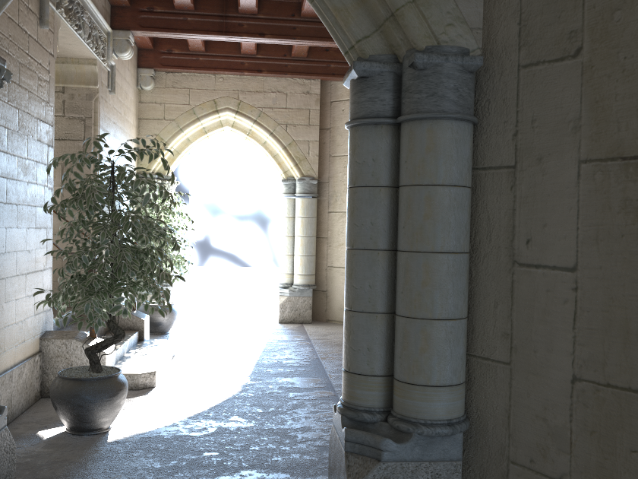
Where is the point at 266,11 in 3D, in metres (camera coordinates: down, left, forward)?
(-2.16, 0.49, 6.43)

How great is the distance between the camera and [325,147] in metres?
8.34

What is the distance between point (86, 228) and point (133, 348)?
196 centimetres

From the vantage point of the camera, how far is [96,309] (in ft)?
11.5

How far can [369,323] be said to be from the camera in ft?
8.11

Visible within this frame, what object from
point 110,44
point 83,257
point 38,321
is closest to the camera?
point 83,257

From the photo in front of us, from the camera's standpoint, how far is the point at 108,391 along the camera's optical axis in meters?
3.55

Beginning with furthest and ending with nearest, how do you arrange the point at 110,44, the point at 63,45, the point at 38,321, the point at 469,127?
the point at 110,44 → the point at 63,45 → the point at 38,321 → the point at 469,127

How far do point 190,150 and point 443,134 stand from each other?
20.5 feet

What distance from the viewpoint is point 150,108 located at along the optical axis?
7.92 metres

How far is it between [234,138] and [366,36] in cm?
757

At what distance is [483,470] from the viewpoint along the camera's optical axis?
7.87 feet

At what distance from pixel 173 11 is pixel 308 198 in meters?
2.70

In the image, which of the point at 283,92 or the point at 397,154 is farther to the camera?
the point at 283,92

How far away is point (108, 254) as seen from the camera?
347 centimetres

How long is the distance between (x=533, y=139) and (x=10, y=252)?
292cm

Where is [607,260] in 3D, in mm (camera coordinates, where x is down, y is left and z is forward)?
(63, -869, 2010)

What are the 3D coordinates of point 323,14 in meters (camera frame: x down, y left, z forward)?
(-0.83, -0.02, 2.52)

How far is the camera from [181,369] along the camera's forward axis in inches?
210

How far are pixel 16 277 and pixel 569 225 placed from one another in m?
3.10

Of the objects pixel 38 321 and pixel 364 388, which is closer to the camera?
pixel 364 388

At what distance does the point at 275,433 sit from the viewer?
12.1 ft

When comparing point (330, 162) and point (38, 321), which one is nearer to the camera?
point (38, 321)
